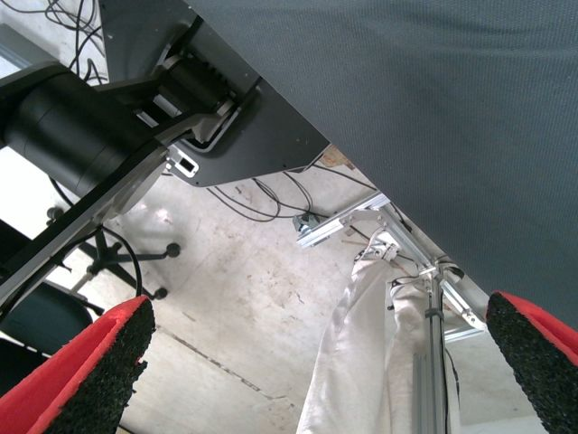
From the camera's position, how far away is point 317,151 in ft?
2.94

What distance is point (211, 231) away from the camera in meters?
1.70

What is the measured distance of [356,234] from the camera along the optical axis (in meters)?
1.45

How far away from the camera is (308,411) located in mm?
835

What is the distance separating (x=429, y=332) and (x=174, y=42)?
3.395ft

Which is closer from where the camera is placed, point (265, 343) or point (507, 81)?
point (507, 81)

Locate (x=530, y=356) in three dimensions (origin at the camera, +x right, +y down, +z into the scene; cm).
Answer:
(5.5, 3.1, 7.9)

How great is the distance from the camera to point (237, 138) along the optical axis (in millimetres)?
902

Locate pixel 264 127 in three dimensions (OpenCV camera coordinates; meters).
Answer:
(-0.066, -0.242, 0.876)

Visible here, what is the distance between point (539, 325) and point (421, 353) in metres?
1.04

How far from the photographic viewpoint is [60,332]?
1.41 metres

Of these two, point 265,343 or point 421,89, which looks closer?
point 421,89

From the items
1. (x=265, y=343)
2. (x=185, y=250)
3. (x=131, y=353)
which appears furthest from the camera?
(x=265, y=343)

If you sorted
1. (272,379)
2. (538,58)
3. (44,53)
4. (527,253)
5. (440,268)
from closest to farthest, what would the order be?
(538,58) < (527,253) < (440,268) < (44,53) < (272,379)

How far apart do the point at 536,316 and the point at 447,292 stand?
4.464 ft

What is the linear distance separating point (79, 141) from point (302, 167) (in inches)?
23.46

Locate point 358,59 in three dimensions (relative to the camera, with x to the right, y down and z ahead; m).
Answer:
(0.031, -0.074, 0.157)

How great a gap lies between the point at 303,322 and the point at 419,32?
1910mm

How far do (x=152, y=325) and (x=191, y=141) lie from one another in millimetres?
900

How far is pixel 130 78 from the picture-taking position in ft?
2.86

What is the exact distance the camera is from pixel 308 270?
167.0 cm

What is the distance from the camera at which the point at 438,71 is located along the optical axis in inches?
5.96

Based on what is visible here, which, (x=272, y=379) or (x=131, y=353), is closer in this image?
(x=131, y=353)
